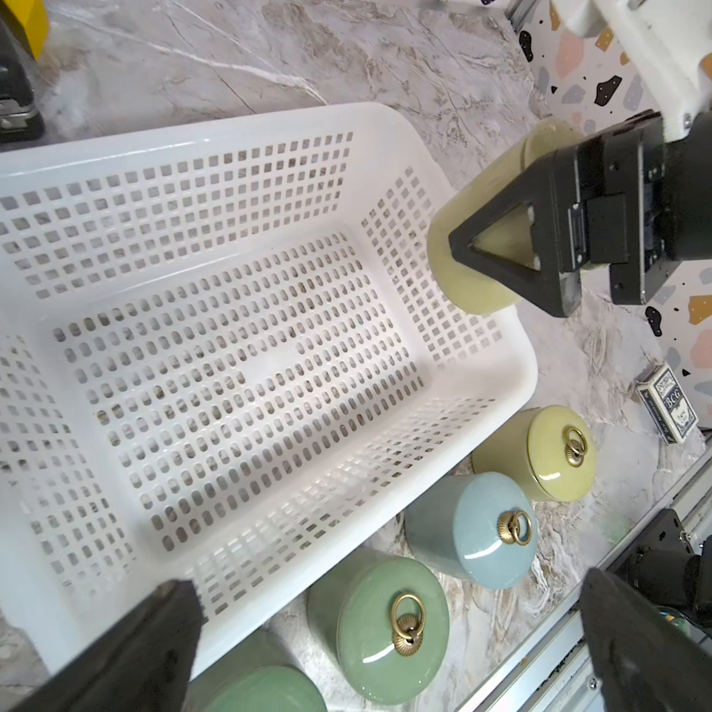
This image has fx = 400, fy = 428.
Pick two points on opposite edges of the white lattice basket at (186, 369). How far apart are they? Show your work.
Real size ≈ 26.1 cm
Opposite edges: (92, 139), (317, 577)
Size in the image = √((317 − 92)² + (577 − 139)²) = 492 px
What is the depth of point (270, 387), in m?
0.340
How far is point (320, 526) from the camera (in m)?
0.253
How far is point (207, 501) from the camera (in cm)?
29.8
